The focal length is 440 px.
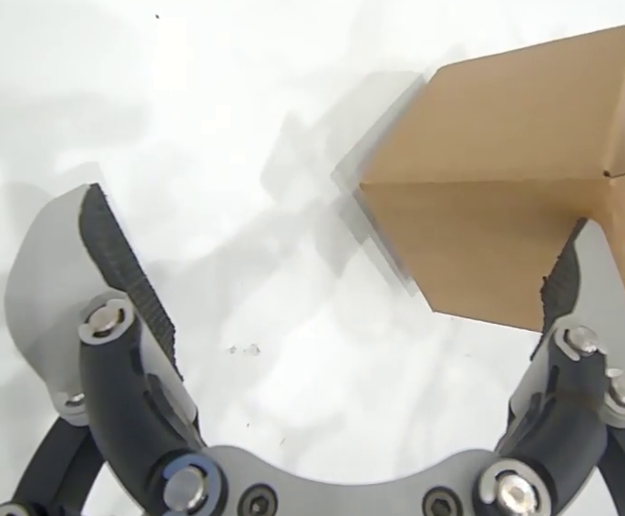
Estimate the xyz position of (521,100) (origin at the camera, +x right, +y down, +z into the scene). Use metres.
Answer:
(0.070, -0.052, 0.136)

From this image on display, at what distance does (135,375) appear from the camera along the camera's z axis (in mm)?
75

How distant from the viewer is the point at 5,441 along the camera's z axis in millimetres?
128

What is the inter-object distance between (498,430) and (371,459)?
0.386ft

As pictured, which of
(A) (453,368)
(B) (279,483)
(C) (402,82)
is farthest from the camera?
(A) (453,368)

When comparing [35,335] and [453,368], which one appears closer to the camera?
[35,335]

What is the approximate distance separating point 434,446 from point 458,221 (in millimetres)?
159

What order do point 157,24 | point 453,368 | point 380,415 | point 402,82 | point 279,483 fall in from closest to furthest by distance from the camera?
point 279,483, point 157,24, point 402,82, point 380,415, point 453,368

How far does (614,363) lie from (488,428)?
0.224 m

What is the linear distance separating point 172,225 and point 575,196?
0.391ft

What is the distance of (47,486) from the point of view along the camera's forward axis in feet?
0.263

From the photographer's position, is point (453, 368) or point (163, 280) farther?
point (453, 368)

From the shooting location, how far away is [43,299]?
0.083 meters

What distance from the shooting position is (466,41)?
0.203 m

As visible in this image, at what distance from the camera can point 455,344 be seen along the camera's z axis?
243 mm

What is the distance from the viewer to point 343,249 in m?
0.184

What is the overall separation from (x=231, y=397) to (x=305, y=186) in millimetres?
82

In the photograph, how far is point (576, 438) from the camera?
0.067 meters

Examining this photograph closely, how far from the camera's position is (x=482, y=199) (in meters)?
0.129

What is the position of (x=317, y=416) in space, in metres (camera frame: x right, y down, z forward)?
(0.002, 0.067, 0.193)

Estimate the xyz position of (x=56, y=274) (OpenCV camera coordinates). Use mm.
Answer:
(-48, 3, 85)

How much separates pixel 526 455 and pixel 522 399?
0.017 metres

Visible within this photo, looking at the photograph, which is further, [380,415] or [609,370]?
[380,415]
